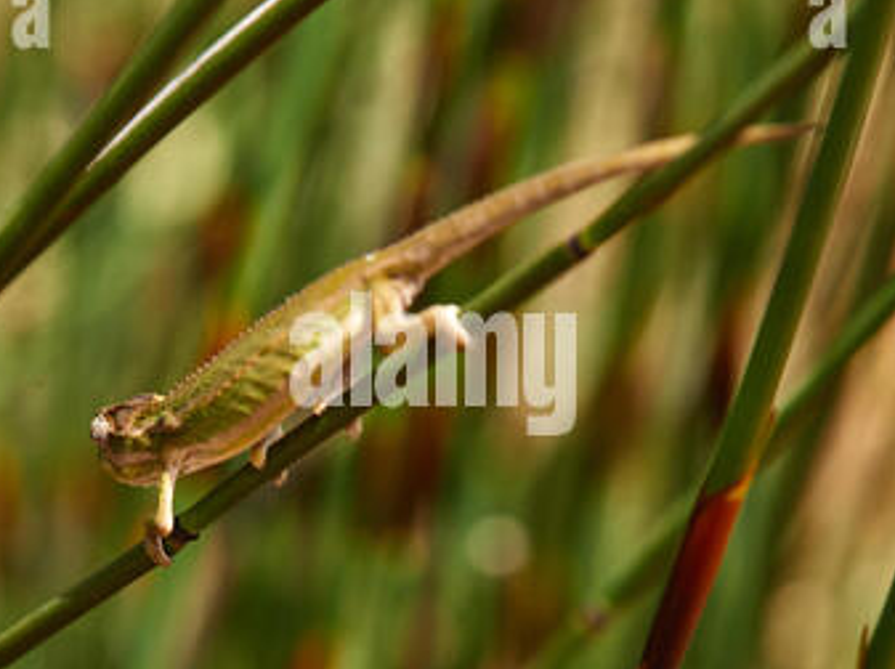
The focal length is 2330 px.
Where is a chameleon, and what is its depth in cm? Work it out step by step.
Location: (272, 343)
Edges: (112, 471), (803, 126)
Span in pixels = sqrt((803 - 112)^2 + (471 - 126)^2) = 772 px
True span: about 12.0 cm
Depth = focal length * true span / span in pixels = 2330 * 12.0 / 772 = 36.2 cm
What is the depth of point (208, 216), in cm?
46.2
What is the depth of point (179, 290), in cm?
47.7
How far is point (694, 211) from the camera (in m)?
0.473
